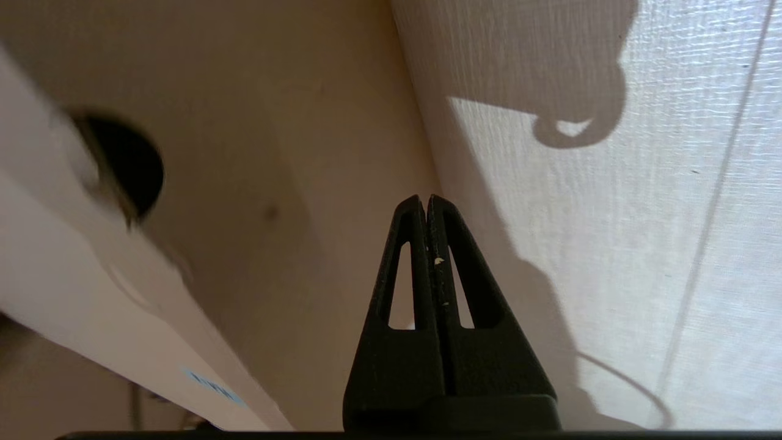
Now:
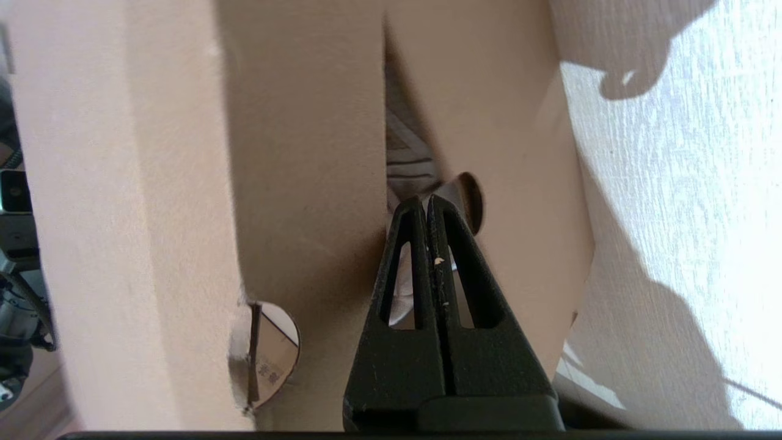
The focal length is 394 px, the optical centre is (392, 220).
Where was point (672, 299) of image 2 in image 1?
[536, 277]
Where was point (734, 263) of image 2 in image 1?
[584, 234]
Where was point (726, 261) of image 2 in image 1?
[578, 233]
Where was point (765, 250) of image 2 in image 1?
[612, 220]
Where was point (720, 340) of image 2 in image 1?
[573, 316]
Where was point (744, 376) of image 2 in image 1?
[594, 350]
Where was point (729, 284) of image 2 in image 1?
[580, 258]
